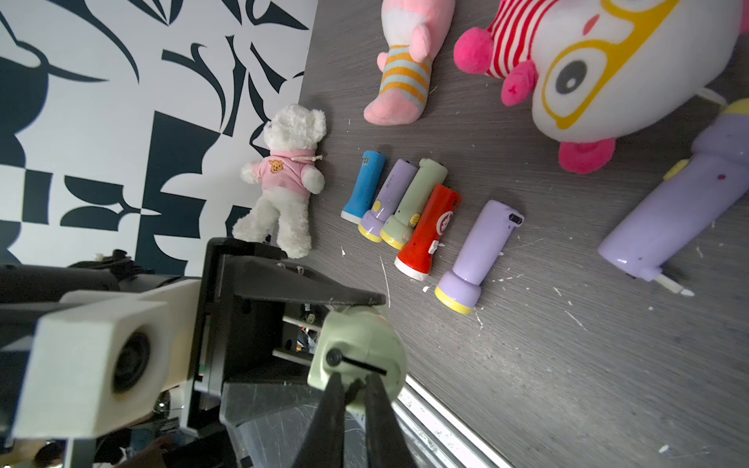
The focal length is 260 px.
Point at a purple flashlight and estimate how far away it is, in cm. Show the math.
Location: (458, 288)
Endpoints: (449, 307), (507, 206)
Size in the image = sqrt((507 - 449)^2 + (307 - 206)^2) = 116 px
Actual size: about 12.0 cm
Distance = focal length * actual size / size in the image = 260 * 12.0 / 116 = 26.9 cm
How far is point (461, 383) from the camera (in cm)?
32.2
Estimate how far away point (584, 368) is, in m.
0.240
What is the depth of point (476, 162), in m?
0.334
